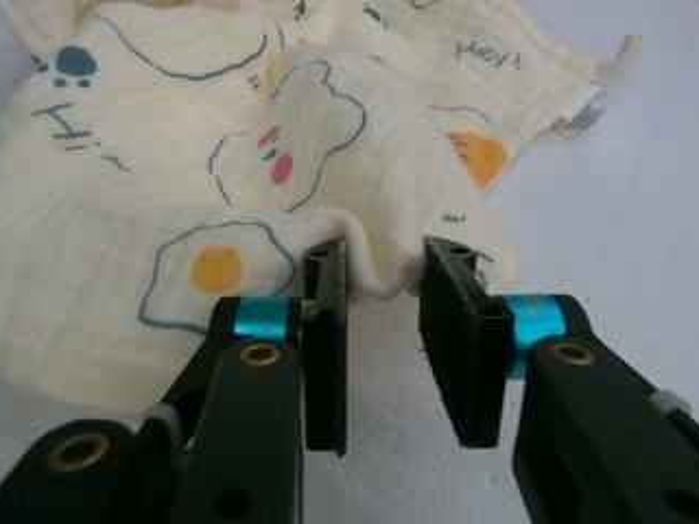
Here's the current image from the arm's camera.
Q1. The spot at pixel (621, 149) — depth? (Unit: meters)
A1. 0.211

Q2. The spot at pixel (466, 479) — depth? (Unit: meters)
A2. 0.127

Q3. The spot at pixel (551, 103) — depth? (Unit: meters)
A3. 0.212

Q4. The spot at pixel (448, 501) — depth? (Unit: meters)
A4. 0.124

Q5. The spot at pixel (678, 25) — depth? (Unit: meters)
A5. 0.280

